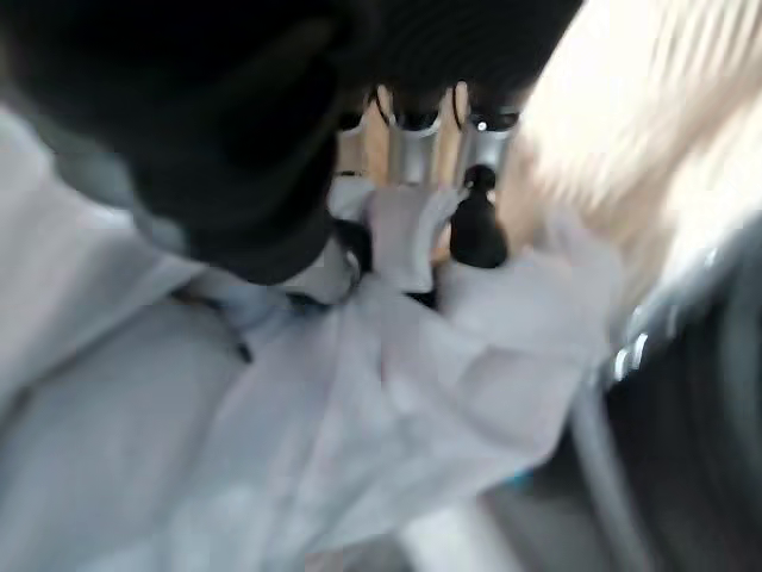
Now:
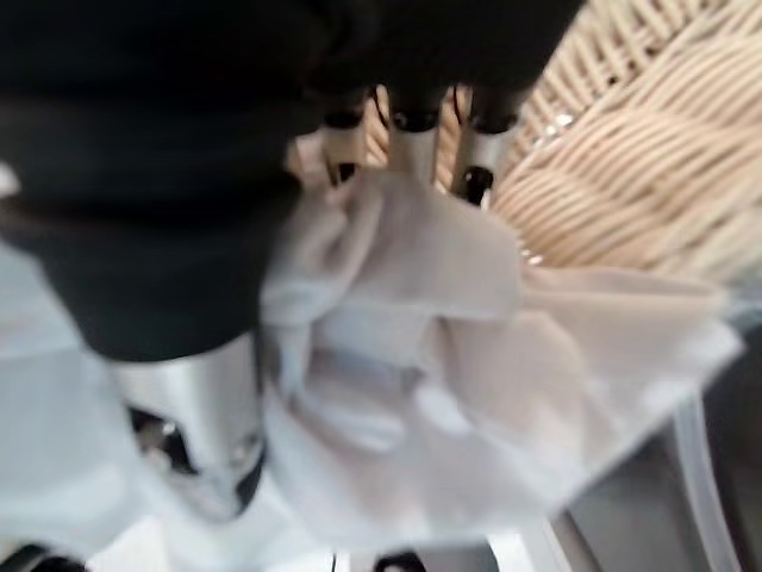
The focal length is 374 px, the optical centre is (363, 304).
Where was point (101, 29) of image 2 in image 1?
on the gripper
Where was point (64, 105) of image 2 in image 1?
on the gripper
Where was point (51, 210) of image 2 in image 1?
on the gripper
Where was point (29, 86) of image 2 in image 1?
on the gripper
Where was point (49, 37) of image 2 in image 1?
on the gripper
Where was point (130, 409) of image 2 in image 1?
on the gripper
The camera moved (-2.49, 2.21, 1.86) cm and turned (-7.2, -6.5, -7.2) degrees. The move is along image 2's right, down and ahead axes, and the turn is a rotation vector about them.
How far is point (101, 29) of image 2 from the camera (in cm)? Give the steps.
Match in image 1: it moves with the camera, so can't triangulate
Estimated depth ≈ 4.1 cm
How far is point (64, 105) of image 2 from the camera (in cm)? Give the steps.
Match in image 1: it moves with the camera, so can't triangulate
Estimated depth ≈ 4.5 cm
